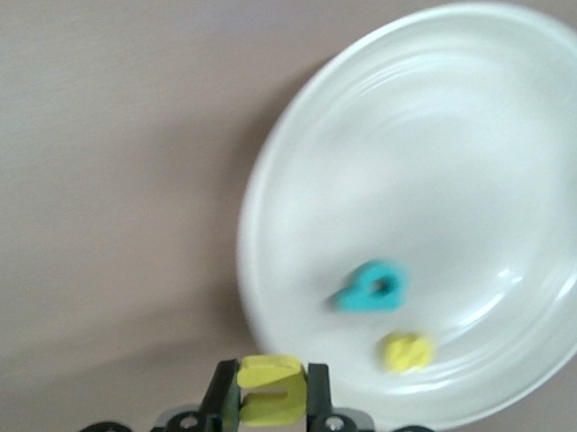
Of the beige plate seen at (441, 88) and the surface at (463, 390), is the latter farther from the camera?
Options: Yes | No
Yes
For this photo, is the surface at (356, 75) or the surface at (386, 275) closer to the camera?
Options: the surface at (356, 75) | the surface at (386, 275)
the surface at (356, 75)
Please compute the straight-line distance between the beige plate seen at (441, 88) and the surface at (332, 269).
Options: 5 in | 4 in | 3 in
4 in
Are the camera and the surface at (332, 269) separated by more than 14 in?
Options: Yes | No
No
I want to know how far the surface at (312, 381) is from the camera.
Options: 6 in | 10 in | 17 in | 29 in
6 in
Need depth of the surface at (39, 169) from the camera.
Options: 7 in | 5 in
7 in
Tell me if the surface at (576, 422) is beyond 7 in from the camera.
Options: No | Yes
Yes
